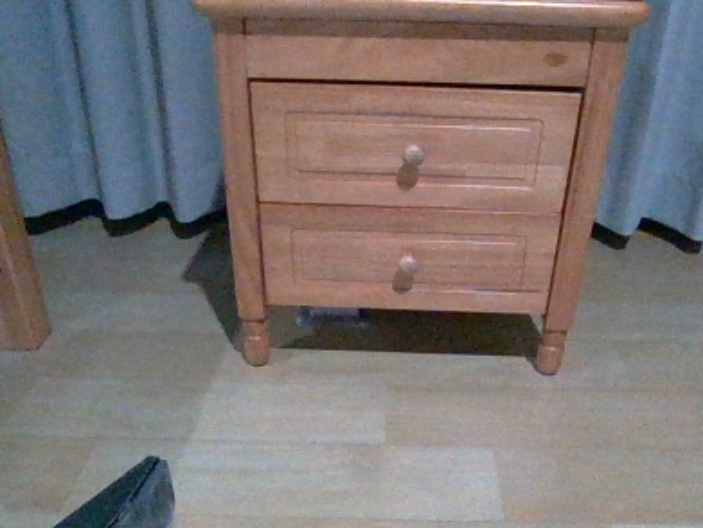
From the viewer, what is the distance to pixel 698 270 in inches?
50.94

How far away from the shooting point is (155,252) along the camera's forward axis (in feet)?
4.384

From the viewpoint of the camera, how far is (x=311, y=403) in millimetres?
936

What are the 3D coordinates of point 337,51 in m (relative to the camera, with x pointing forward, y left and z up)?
(0.784, 0.014, 0.222)

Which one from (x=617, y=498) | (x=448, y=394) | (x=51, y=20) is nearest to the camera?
(x=617, y=498)

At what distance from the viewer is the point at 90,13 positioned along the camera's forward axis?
43.99 inches

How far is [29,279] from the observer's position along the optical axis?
1.001 meters

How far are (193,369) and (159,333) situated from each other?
0.381 feet

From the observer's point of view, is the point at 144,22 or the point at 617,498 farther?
the point at 144,22

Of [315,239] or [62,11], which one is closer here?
[315,239]

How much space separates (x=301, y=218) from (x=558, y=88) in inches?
12.91

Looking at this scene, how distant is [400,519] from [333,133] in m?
0.434

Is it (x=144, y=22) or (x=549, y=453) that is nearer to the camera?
(x=549, y=453)

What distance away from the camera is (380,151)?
32.90 inches

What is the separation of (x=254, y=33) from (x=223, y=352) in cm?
46.0

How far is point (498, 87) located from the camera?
80.2cm

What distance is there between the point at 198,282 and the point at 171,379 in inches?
11.20

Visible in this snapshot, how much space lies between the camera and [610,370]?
100.0 centimetres

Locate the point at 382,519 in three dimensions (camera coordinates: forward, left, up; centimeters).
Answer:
(74.7, -3.3, -27.5)

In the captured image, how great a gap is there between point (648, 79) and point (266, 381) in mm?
732

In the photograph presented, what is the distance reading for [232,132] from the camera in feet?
2.722

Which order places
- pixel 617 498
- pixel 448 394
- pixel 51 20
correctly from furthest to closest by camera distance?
pixel 51 20
pixel 448 394
pixel 617 498

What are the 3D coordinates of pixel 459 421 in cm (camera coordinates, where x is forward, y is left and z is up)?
(90.1, -13.9, -20.2)
